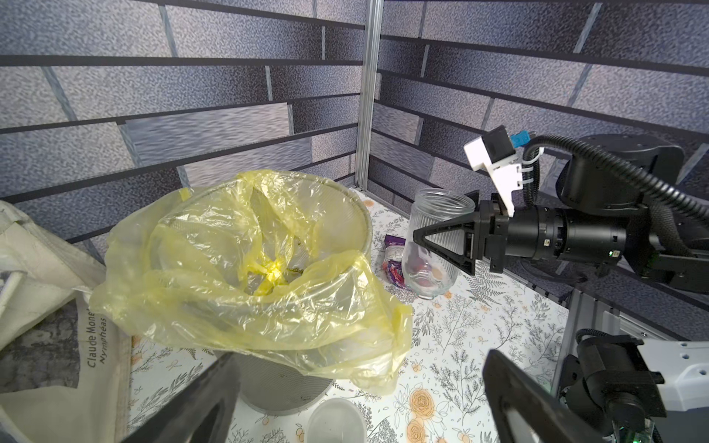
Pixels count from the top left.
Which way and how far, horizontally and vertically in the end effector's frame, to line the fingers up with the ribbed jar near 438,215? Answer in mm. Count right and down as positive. (+103, +52)
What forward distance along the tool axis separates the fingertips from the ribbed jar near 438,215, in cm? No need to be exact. 23
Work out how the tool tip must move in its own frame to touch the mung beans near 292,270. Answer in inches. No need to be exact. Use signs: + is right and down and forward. (-4, +6, +10)
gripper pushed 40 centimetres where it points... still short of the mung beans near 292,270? no
